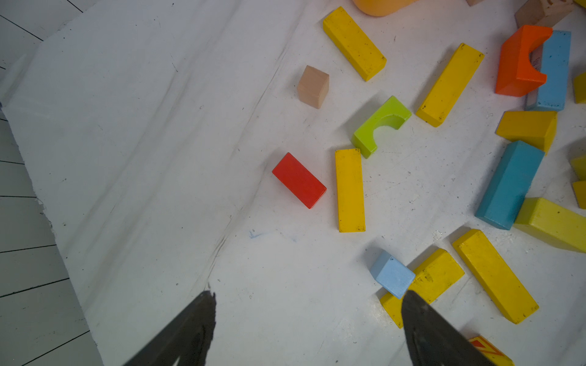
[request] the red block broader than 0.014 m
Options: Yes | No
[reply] Yes
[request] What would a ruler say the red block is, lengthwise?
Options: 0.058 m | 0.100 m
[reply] 0.058 m
